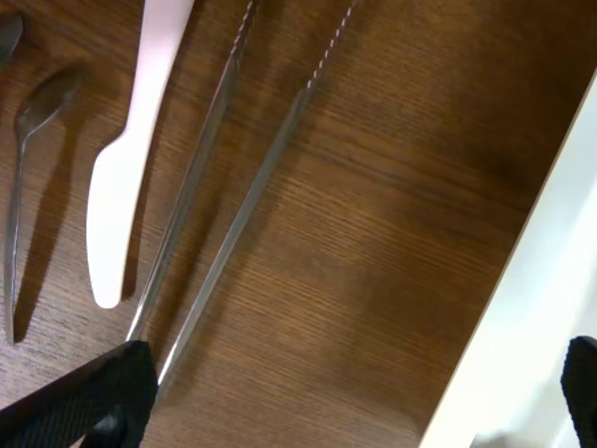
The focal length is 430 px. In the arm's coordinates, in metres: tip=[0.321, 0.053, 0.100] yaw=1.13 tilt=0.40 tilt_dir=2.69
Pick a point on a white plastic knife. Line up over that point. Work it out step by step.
White plastic knife: at (109, 237)
Where the gripper would land: (360, 268)
Offset right in the picture ≈ -0.116 m
Offset up in the picture ≈ 0.014 m
Picture right, in the arm's axes = (cos(yaw), sin(yaw)) = (cos(1.13), sin(1.13)) = (0.427, 0.904)
Picture up, in the arm's axes = (-sin(yaw), cos(yaw)) = (-0.904, 0.427)
Move = offset right · picture right + offset up · picture up = -0.116 · (0.427, 0.904) + 0.014 · (-0.904, 0.427) = (-0.062, -0.099) m
New position = tip + move = (0.321, 0.053) + (-0.062, -0.099) = (0.259, -0.046) m
Length of the move = √((-0.062)² + (-0.099)²) = 0.117 m
Lined up before moving (within 0.02 m)? 0.117 ≥ 0.02, so no
